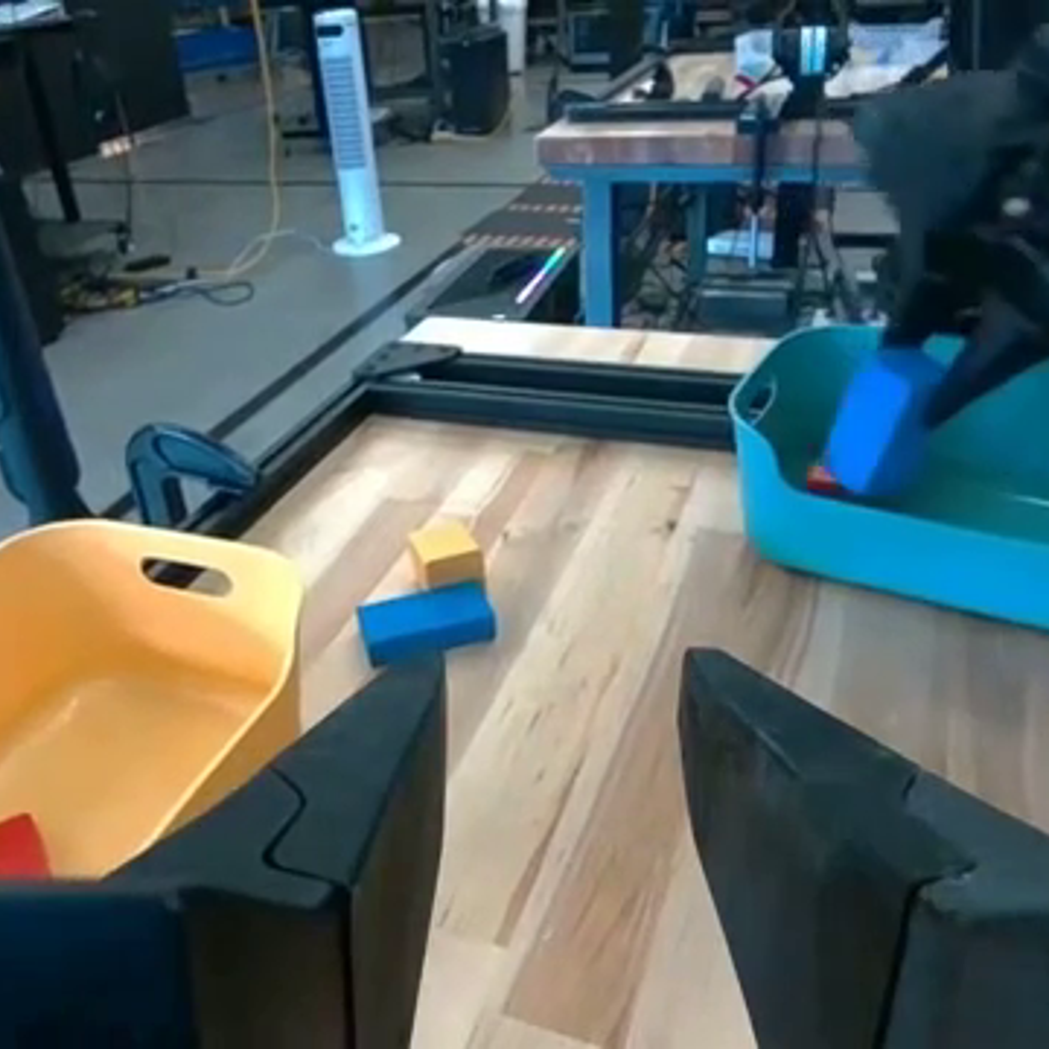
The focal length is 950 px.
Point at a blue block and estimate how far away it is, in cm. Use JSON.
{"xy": [432, 622], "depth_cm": 43.1}
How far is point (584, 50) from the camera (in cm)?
546.9
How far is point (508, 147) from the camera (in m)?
5.32
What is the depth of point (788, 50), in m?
1.50
